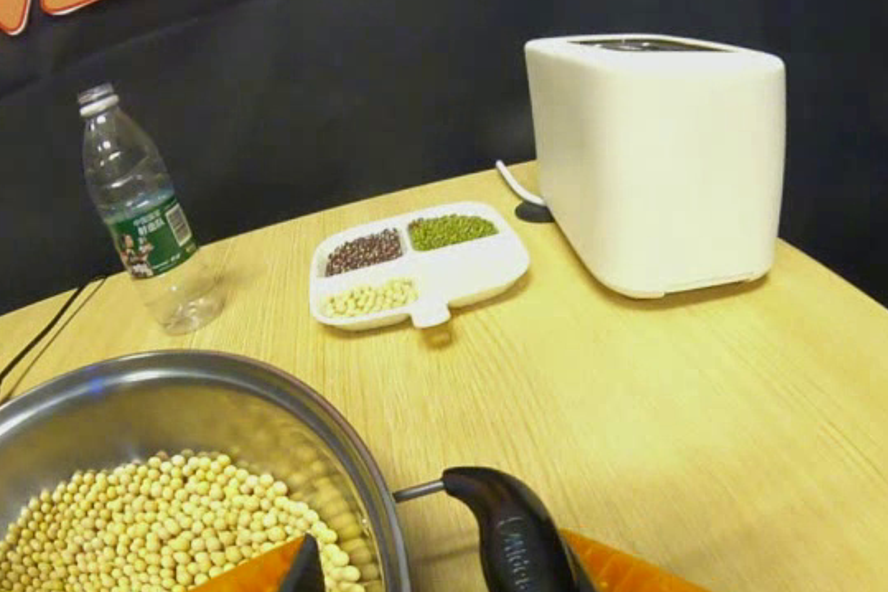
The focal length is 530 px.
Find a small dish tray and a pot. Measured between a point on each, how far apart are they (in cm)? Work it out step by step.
Small dish tray: at (462, 272), depth ≈ 37.0 cm
Pot: at (168, 399), depth ≈ 23.1 cm
Difference in the image plane ≈ 16.9 cm
Depth difference = 37.0 - 23.1 = 13.9 cm
Distance = √(difference in the image plane² + depth difference²) = √(16.9² + 13.9²) = 21.9 cm
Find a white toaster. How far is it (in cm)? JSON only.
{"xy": [659, 108], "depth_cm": 23.1}
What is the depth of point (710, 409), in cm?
22.7
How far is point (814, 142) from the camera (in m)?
0.59
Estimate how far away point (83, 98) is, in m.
0.30
